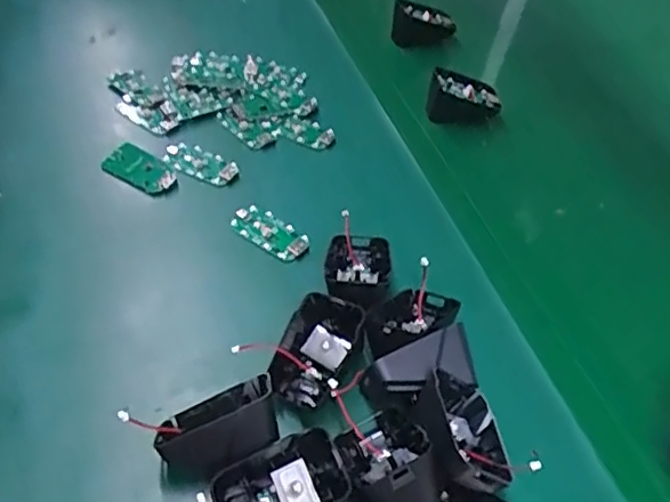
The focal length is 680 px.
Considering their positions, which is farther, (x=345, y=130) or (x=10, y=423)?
(x=345, y=130)

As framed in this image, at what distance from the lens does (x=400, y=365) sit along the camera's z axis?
400 millimetres

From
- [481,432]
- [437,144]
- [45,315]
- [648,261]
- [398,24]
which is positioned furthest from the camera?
[398,24]

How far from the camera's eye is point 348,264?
1.618ft

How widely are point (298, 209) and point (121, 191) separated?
148mm

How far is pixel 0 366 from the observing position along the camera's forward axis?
16.48 inches

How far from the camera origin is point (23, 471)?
377 mm

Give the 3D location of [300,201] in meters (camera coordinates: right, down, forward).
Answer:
(-0.028, -0.041, 0.554)

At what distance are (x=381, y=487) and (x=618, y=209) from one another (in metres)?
0.384

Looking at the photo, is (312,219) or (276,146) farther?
(276,146)

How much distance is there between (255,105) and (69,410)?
0.343 m

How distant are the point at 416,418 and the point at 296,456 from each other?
0.071 metres

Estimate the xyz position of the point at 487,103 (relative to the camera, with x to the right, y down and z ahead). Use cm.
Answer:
(15.0, -14.5, 66.3)

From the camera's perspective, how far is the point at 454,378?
0.403 m

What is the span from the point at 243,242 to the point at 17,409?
0.193 meters

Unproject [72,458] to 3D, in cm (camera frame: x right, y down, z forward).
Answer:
(-14.9, 11.7, 38.2)

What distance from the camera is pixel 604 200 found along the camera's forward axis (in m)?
0.608

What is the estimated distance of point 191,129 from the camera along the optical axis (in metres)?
0.618

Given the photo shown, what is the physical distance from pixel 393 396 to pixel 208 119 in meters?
0.337

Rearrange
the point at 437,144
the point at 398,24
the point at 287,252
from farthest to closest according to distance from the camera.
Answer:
the point at 398,24 > the point at 437,144 > the point at 287,252

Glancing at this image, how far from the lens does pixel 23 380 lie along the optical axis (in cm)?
41.0

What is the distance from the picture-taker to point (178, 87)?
646mm

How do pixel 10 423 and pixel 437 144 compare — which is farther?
pixel 437 144
